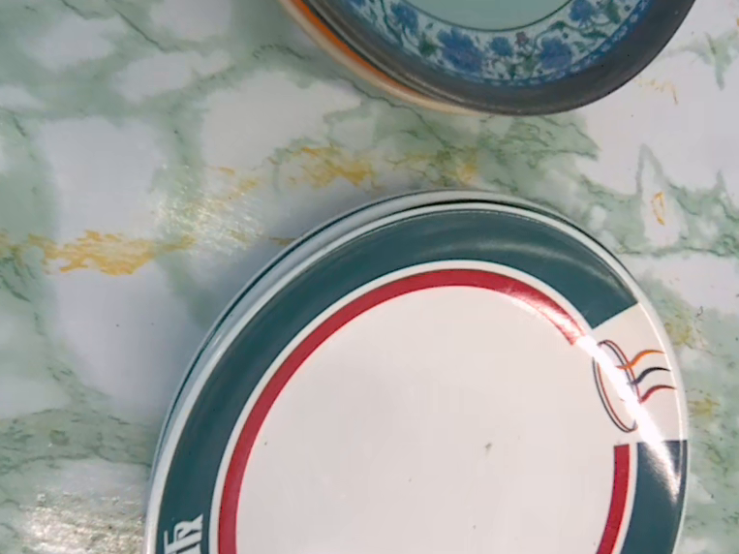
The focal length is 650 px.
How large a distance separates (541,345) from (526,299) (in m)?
0.019

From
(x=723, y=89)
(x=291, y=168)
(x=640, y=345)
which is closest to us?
(x=291, y=168)

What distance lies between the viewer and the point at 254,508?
19.0 cm

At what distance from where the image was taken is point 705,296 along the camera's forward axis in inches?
10.33

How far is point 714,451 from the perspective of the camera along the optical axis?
0.275 metres

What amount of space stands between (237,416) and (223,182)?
0.063 m

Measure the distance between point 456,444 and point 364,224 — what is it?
0.083m

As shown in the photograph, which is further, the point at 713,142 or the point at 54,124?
the point at 713,142

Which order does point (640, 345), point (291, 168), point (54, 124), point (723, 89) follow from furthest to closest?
point (723, 89), point (640, 345), point (291, 168), point (54, 124)

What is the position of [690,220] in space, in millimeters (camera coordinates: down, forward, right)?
(-20, 254, 125)

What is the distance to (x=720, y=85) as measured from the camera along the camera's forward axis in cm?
25.1

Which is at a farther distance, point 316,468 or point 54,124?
point 316,468

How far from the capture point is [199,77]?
0.183 m

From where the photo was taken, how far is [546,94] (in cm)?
17.3

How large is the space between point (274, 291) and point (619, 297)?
11.3cm

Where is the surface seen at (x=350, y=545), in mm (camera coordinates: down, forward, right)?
(84, 212, -6)

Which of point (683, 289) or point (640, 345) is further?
point (683, 289)

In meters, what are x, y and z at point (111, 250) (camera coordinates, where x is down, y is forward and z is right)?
(-0.007, 0.180, -0.071)

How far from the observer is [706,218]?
0.257 m

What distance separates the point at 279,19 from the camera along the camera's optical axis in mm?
189

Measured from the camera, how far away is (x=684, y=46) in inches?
9.57

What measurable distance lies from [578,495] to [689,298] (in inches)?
3.45

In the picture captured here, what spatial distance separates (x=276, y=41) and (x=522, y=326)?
11.3cm
